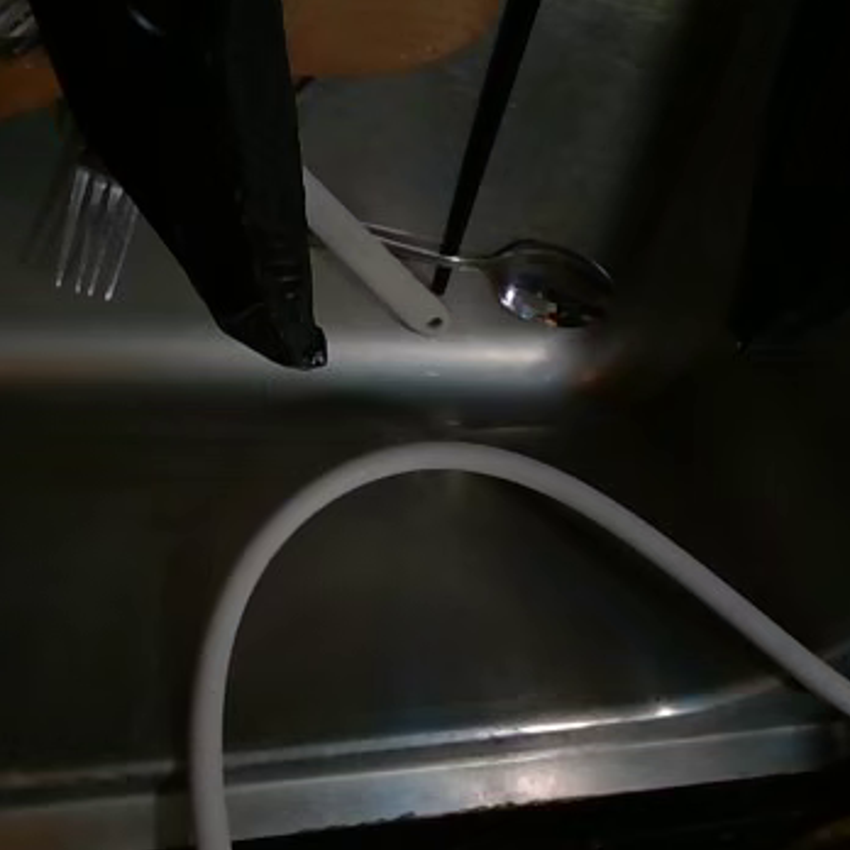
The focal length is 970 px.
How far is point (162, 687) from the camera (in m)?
0.330
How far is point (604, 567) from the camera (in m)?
0.404
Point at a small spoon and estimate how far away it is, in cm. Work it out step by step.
Position in the image: (545, 282)
Endpoints: (385, 243), (610, 299)
Span in pixels = √((610 − 385)² + (299 − 243)²) = 232 px
Physical span ≈ 10.8 cm
Depth = focal length × physical span / span in pixels = 970 × 10.8 / 232 = 45.2 cm
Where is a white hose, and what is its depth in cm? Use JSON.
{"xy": [426, 457], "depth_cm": 38.2}
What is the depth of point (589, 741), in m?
0.356
